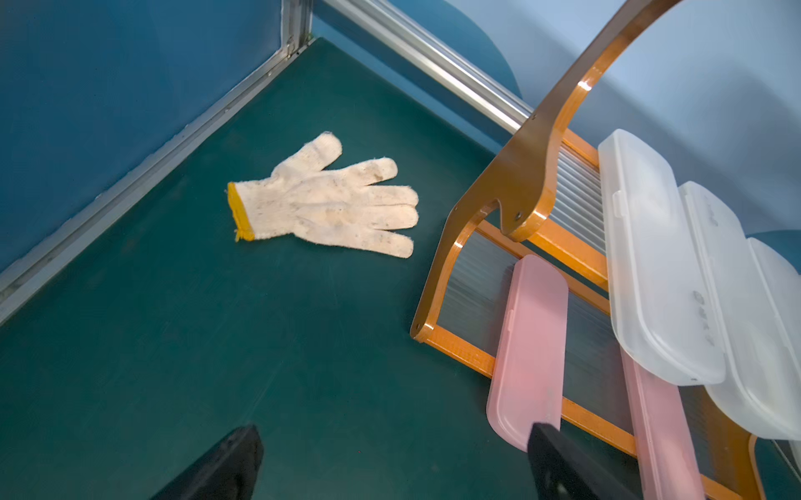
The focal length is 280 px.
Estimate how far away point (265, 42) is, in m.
0.403
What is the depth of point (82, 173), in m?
0.250
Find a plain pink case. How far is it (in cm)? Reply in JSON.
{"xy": [524, 401], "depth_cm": 26.4}
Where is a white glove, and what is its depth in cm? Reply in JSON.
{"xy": [329, 207], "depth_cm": 30.2}
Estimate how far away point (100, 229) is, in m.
0.234
